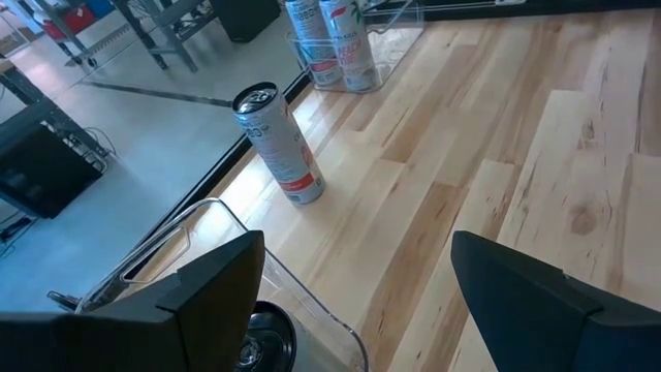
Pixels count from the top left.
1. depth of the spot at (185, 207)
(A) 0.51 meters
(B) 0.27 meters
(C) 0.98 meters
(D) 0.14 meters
(A)
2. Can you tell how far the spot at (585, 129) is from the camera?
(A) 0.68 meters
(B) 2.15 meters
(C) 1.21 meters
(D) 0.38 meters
(D)
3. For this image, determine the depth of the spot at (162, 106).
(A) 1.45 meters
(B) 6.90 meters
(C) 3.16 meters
(C)
